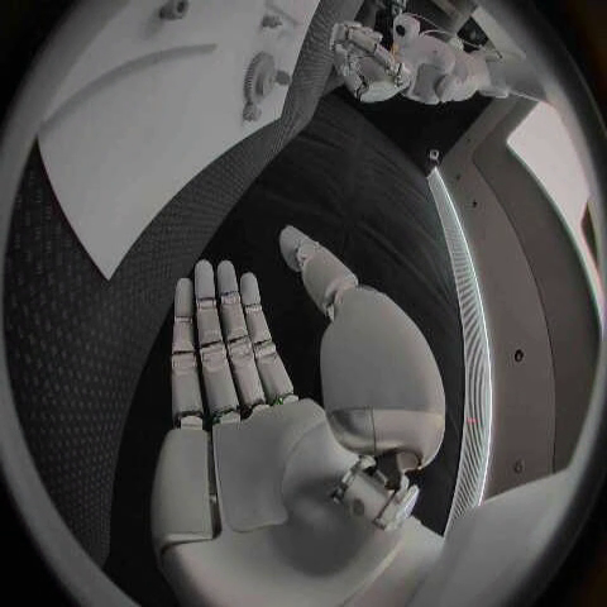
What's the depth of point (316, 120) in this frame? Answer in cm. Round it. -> Close to 130 centimetres.
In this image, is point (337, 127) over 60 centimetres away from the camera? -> Yes.
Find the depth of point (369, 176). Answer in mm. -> Looks like 1284 millimetres.
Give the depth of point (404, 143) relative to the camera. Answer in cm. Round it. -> Point (404, 143) sits about 188 centimetres away.
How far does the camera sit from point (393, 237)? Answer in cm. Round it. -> Roughly 114 centimetres.
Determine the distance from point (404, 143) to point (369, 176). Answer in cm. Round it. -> Around 157 centimetres.
